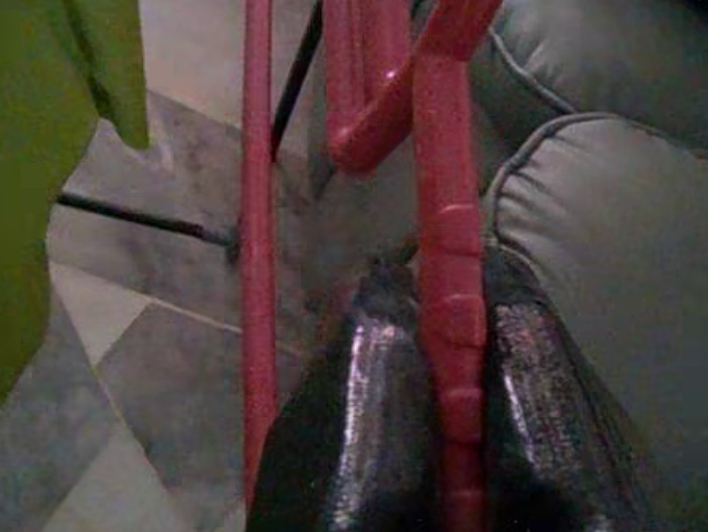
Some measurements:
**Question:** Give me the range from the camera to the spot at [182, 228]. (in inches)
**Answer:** 32.4 in

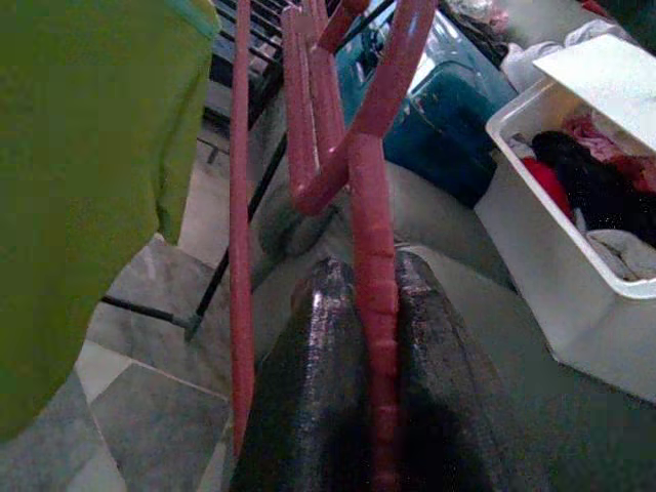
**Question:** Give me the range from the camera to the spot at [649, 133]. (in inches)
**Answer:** 16.9 in

